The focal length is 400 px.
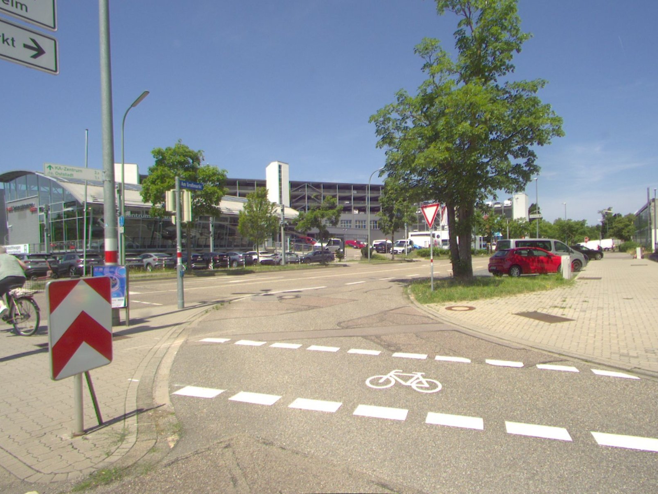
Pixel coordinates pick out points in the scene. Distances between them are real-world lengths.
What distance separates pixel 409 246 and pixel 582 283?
4504 cm

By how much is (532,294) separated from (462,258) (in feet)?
11.0

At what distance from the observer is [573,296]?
11.5 metres

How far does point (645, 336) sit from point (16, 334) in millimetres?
11473

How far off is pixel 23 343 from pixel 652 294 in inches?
596

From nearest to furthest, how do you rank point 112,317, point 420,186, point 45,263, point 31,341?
point 112,317
point 31,341
point 420,186
point 45,263

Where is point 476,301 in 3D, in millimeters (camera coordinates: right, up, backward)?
(4291, -1524, -11524)

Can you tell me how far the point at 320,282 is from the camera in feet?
65.5

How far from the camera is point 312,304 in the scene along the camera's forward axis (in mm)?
11987

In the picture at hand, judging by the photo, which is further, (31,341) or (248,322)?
(248,322)

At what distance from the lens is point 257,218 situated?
35322 millimetres

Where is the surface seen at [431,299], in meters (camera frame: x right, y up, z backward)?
(3.12, -1.53, -12.15)

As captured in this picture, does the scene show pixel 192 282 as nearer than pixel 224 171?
Yes

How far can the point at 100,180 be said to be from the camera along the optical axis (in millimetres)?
8796

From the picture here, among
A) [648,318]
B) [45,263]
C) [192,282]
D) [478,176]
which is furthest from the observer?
[45,263]

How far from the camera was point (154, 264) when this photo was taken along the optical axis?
31.3 meters

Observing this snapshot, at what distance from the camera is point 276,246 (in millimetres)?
55620

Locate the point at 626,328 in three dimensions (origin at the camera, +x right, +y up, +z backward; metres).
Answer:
(5.62, -1.48, -7.33)

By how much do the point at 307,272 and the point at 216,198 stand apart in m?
7.66

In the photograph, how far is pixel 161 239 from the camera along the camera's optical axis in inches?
1871

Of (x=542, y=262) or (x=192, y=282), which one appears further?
(x=192, y=282)

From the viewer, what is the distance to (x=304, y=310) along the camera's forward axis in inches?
423

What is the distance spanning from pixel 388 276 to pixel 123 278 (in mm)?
17182
